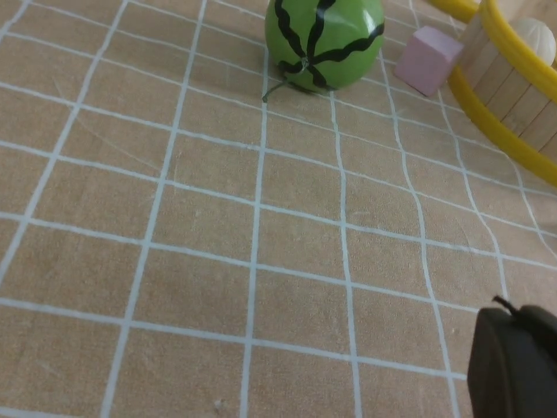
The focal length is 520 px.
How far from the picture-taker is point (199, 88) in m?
0.30

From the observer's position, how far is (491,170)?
360 mm

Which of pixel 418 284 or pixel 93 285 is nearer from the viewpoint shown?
pixel 93 285

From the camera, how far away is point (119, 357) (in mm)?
180

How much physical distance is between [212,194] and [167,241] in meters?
0.04

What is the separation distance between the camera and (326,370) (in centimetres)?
20.5

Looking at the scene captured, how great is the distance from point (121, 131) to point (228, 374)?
12.9 centimetres

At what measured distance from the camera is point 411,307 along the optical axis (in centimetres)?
24.4

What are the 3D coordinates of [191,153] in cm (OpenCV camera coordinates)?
(-4.3, -2.7, 26.1)

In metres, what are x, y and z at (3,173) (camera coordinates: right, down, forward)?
(-0.108, -0.014, 0.214)

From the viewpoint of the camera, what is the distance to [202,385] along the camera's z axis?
0.18 meters

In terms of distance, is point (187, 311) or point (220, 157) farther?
point (220, 157)

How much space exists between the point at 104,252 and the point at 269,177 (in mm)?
96

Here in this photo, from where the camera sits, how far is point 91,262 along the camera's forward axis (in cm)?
20.1

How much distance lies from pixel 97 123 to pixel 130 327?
108 mm

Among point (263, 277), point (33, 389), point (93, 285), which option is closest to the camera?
point (33, 389)

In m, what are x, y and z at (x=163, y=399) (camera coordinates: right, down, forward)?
(-0.038, 0.063, 0.175)

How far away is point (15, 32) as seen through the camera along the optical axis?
0.28 metres

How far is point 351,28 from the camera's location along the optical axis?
29.8 centimetres

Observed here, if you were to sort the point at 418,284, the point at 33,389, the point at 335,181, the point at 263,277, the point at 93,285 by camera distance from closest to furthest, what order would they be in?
the point at 33,389
the point at 93,285
the point at 263,277
the point at 418,284
the point at 335,181

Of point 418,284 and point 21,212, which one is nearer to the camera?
point 21,212

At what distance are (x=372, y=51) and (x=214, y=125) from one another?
0.360 ft

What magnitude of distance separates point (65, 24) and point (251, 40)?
117 millimetres
